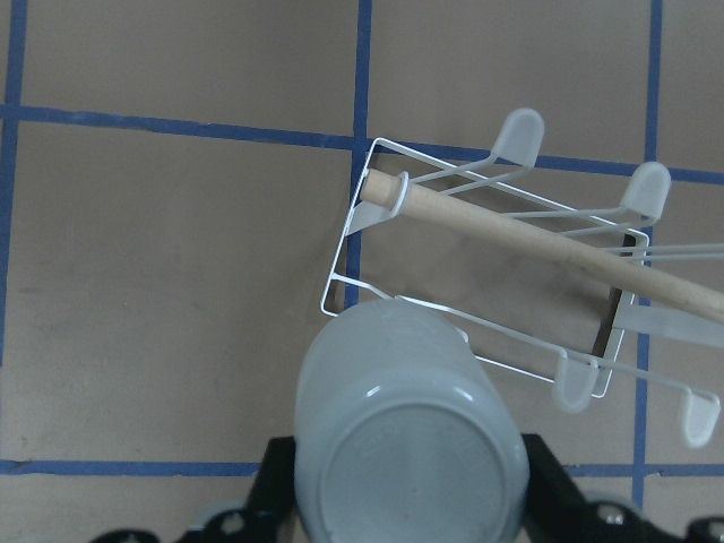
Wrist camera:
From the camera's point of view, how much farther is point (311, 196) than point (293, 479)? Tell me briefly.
Point (311, 196) is 237 mm farther back.
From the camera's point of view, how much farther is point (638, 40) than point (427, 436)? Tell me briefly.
Point (638, 40) is 284 mm farther back.
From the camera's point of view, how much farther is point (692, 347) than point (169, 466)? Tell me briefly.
Point (692, 347) is 57 mm farther back.
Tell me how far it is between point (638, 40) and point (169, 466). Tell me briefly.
Best guess: 477 mm.
